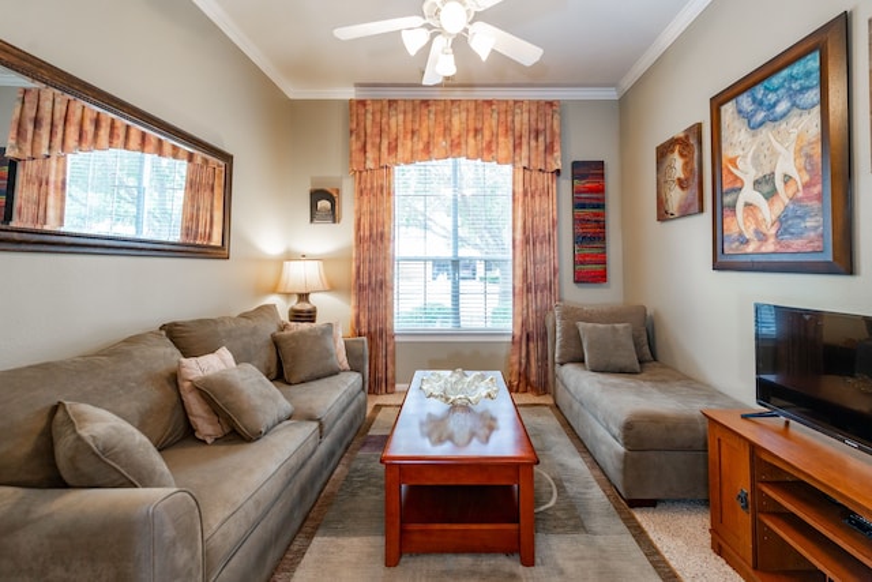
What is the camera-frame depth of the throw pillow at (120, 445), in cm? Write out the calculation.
Edges: (55, 463), (166, 463)
Physical span parallel to the image plane ≈ 32.6 cm
Span in the image = 166 - 55 = 111 px
Focal length ≈ 380 px
Distance from the camera = focal length * physical span / span in the image = 380 * 32.6 / 111 = 111.6 cm
